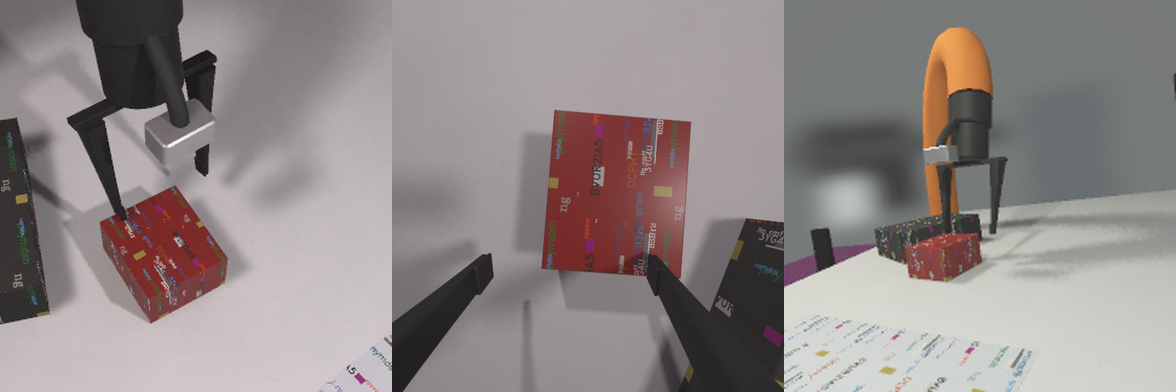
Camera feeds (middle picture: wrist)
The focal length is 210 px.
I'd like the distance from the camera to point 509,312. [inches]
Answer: 6.3 in
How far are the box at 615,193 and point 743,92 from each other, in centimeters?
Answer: 14.3 cm
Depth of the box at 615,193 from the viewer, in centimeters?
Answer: 11.5 cm
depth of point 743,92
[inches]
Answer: 6.5 in
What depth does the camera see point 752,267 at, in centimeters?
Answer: 14.1 cm
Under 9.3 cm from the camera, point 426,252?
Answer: No
